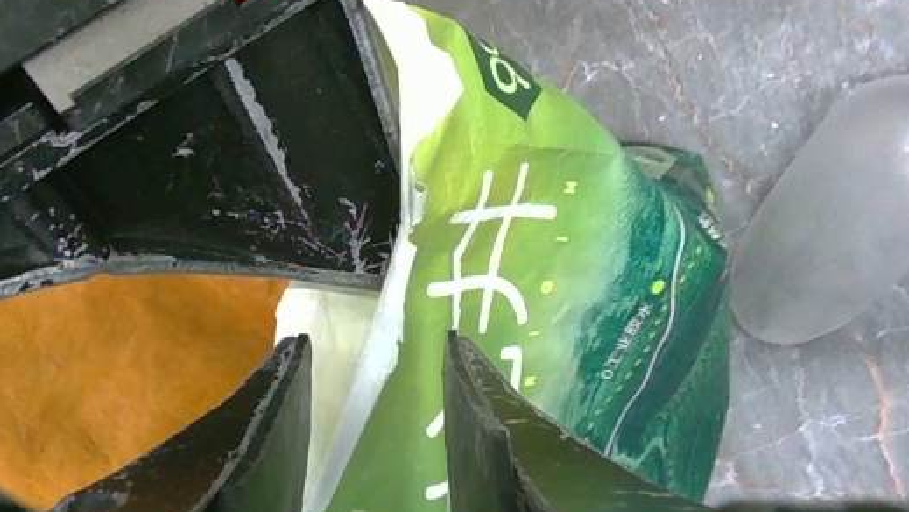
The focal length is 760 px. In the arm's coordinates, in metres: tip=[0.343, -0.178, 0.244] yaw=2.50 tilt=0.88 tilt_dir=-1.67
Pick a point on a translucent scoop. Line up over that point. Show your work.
Translucent scoop: at (887, 176)
Going straight down, the gripper lands at: (652, 231)
Error right in the image ≈ 0.087 m
Error up in the image ≈ 0.029 m
Image right, in the arm's axes = (cos(yaw), sin(yaw)) = (cos(2.50), sin(2.50)) = (-0.801, 0.598)
Image up, in the arm's axes = (-sin(yaw), cos(yaw)) = (-0.598, -0.801)
Move = error right * image right + error up * image up = 0.087 * (-0.801, 0.598) + 0.029 * (-0.598, -0.801) = (-0.087, 0.029) m
Goal = tip + move = (0.343, -0.178) + (-0.087, 0.029) = (0.256, -0.149) m
Distance to move = sqrt((-0.087)^2 + 0.029^2) = 0.092 m
Lined up before the move (within 0.02 m)? 0.092 >= 0.02, so no
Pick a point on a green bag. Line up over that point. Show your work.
Green bag: at (557, 260)
Going straight down, the gripper lands at: (652, 231)
Error right in the image ≈ 0.015 m, after correcting for the viewing angle (in raw pixels, the point is left of the landing spot)
Error up in the image ≈ 0.011 m, after correcting for the viewing angle (in raw pixels, the point is below the landing spot)
Image right, in the arm's axes = (cos(yaw), sin(yaw)) = (cos(2.50), sin(2.50)) = (-0.801, 0.598)
Image up, in the arm's axes = (-sin(yaw), cos(yaw)) = (-0.598, -0.801)
Move = error right * image right + error up * image up = 0.015 * (-0.801, 0.598) + 0.011 * (-0.598, -0.801) = (-0.019, 0.000) m
Goal = tip + move = (0.343, -0.178) + (-0.019, 0.000) = (0.324, -0.178) m
Distance to move = sqrt((-0.019)^2 + 0.000^2) = 0.019 m
Lined up before the move (within 0.02 m)? 0.019 < 0.02, so yes
